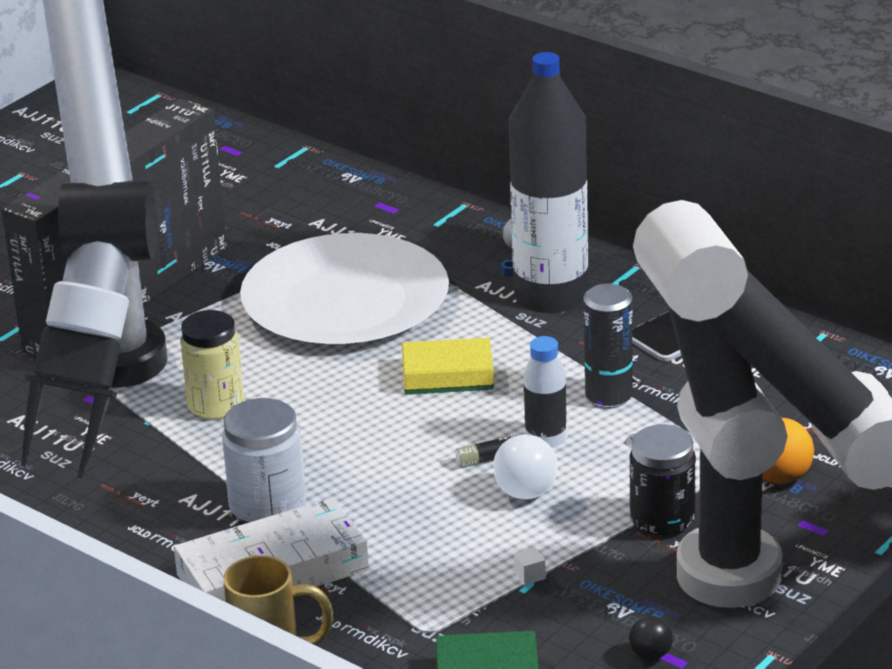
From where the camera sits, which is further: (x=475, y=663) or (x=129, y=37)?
(x=129, y=37)

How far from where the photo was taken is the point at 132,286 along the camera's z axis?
312.8 centimetres

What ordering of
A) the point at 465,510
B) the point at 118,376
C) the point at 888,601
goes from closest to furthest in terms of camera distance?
the point at 888,601, the point at 465,510, the point at 118,376

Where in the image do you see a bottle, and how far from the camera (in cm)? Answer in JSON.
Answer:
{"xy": [545, 393], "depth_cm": 299.4}

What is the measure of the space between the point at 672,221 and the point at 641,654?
17.01 inches

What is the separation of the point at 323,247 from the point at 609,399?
474mm

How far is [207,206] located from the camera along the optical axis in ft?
11.04

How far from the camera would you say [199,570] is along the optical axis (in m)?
2.81

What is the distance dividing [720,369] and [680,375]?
49.2 centimetres

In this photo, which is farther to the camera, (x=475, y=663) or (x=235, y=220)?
(x=235, y=220)

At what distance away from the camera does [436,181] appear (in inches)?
139.25

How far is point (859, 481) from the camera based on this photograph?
2691 millimetres

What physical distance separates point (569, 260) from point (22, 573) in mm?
863

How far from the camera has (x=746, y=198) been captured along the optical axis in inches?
128.55

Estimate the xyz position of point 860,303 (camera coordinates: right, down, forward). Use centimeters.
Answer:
(47.9, -3.6, 322.9)

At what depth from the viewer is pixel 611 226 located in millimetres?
3425

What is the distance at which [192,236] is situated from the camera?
11.016ft

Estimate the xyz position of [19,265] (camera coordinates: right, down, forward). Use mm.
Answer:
(-483, -78, 3168)
